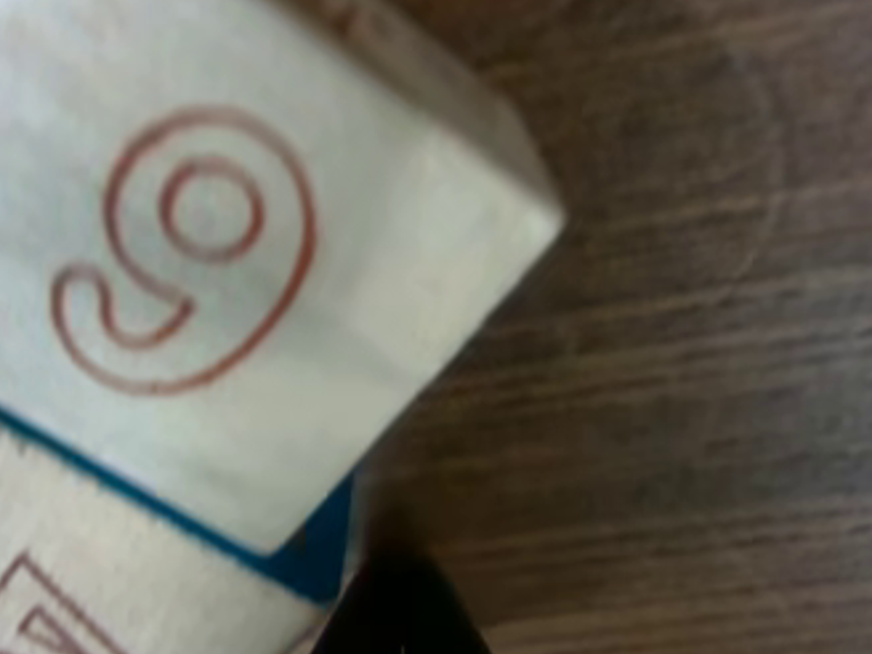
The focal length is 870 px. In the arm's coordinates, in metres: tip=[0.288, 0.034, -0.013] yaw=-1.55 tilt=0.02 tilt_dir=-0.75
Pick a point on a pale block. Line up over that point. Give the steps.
Pale block: at (25, 628)
Spot straight below the gripper: (402, 607)
Offset right in the picture ≈ -0.026 m
Offset up in the picture ≈ 0.025 m (measured parallel to the ground, though from here the point appears below the landing spot)
Picture right, in the arm's axes = (cos(yaw), sin(yaw)) = (cos(-1.55), sin(-1.55)) = (0.021, -1.000)
Picture up, in the arm's axes = (-sin(yaw), cos(yaw)) = (1.000, 0.021)
Move = offset right × picture right + offset up × picture up = -0.026 × (0.021, -1.000) + 0.025 × (1.000, 0.021) = (0.024, 0.027) m
Target = tip + move = (0.288, 0.034) + (0.024, 0.027) = (0.312, 0.061) m
Length of the move = √(0.024² + 0.027²) = 0.036 m
Lined up to begin with (within 0.02 m)? 0.036 ≥ 0.02, so no
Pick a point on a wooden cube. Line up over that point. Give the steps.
Wooden cube: at (214, 211)
Spot straight below the gripper: (402, 607)
Offset right in the picture ≈ -0.011 m
Offset up in the picture ≈ 0.055 m
Picture right, in the arm's axes = (cos(yaw), sin(yaw)) = (cos(-1.55), sin(-1.55)) = (0.021, -1.000)
Picture up, in the arm's axes = (-sin(yaw), cos(yaw)) = (1.000, 0.021)
Move = offset right × picture right + offset up × picture up = -0.011 × (0.021, -1.000) + 0.055 × (1.000, 0.021) = (0.055, 0.012) m
Target = tip + move = (0.288, 0.034) + (0.055, 0.012) = (0.343, 0.046) m
Length of the move = √(0.055² + 0.012²) = 0.056 m
Lined up to begin with (within 0.02 m)? 0.056 ≥ 0.02, so no
